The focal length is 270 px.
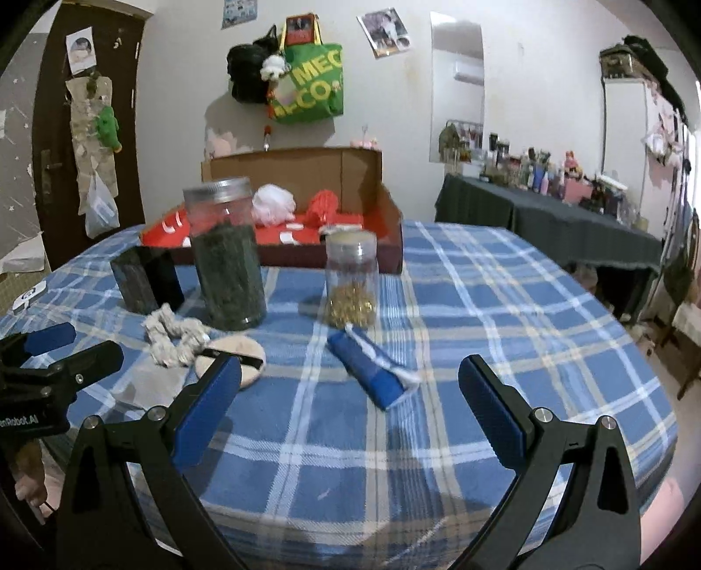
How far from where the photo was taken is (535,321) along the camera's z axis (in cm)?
22.9

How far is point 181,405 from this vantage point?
0.066m

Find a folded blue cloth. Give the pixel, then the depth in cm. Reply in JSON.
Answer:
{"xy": [372, 370], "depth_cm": 17.3}

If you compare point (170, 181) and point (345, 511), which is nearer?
point (345, 511)

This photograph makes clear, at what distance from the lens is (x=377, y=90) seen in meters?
1.092

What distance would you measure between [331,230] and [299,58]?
0.988 metres

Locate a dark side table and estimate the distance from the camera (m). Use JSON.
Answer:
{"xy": [547, 215], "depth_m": 0.673}

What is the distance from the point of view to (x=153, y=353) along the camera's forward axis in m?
0.170

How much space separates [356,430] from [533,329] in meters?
0.195

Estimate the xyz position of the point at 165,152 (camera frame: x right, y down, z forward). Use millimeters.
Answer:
(-1093, -760, 1220)

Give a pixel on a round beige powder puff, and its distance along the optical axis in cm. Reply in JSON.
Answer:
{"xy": [235, 343], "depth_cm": 19.4}

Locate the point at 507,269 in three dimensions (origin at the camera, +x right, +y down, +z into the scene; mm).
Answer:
(230, -15, 342)

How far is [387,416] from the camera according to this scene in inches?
6.00

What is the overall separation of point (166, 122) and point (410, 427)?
5.912 ft

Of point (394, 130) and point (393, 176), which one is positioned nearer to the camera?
point (394, 130)

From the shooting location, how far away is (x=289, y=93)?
95.1cm

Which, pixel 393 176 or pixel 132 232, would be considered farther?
pixel 393 176

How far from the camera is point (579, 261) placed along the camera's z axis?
0.740m

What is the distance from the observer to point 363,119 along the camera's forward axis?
3.833 feet

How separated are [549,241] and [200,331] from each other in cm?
95.2

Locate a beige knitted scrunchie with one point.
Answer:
(175,337)
